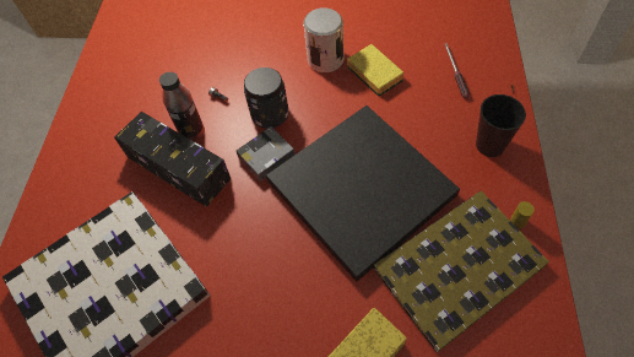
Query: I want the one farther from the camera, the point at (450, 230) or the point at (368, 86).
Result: The point at (368, 86) lies farther out.
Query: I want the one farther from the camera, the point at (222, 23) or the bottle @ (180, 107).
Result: The point at (222, 23) lies farther out.
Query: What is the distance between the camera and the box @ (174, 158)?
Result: The box @ (174, 158) sits about 0.888 m away.
